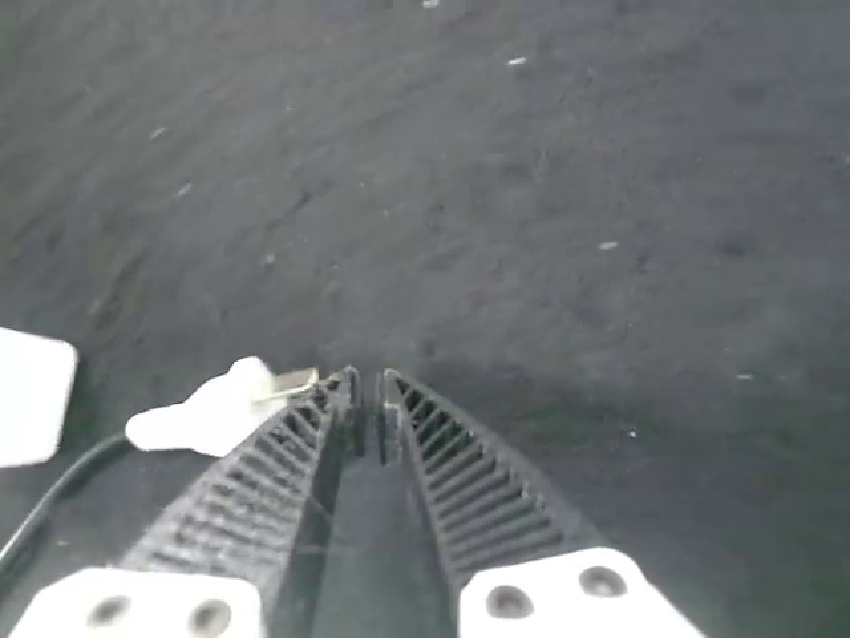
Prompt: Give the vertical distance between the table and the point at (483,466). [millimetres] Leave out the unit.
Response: 31

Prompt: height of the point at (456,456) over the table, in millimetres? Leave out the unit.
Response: 30

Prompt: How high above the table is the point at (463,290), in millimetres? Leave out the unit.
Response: 0

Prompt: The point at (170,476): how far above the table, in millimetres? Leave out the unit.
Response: 0

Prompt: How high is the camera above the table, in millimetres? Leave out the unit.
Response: 132

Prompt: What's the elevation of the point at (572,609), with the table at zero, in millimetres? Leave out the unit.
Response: 54

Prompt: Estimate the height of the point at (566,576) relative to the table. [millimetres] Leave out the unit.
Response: 50

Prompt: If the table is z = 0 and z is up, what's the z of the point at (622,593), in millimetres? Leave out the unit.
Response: 49

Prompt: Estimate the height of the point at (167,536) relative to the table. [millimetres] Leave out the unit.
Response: 56

